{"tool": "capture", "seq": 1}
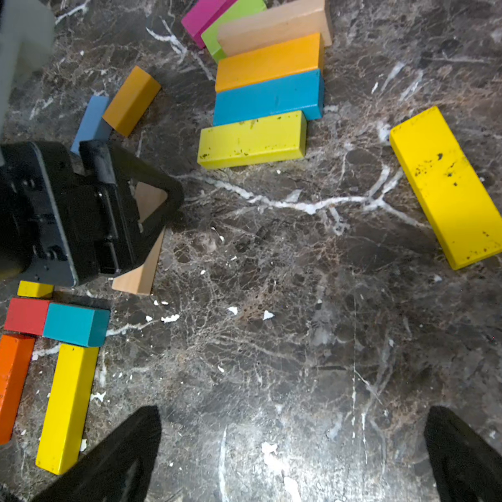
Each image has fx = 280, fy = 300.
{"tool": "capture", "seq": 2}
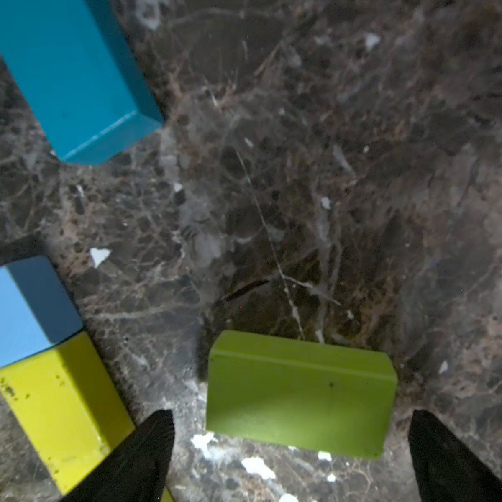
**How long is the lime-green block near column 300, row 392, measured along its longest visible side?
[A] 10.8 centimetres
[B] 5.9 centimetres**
B

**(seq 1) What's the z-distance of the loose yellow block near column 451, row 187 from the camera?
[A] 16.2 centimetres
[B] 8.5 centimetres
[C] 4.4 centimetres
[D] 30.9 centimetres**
A

